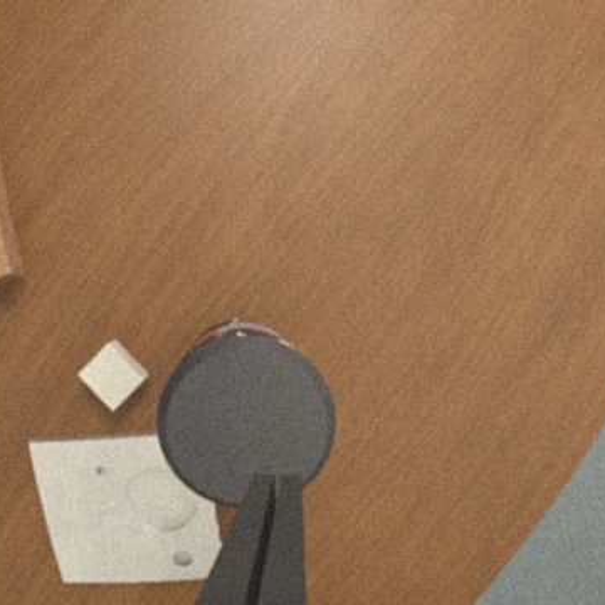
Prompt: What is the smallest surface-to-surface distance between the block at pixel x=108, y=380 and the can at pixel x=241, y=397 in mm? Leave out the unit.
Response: 22

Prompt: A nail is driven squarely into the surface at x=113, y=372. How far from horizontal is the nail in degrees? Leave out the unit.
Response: 90

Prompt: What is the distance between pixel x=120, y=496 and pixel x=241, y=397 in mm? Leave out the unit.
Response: 161

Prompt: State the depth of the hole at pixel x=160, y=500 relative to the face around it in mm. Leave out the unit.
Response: 5

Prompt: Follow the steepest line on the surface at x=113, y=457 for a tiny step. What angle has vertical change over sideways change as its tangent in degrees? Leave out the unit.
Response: 1

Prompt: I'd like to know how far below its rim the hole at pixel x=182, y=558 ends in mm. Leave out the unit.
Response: 5

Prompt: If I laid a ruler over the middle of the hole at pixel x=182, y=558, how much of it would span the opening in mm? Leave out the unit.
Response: 13

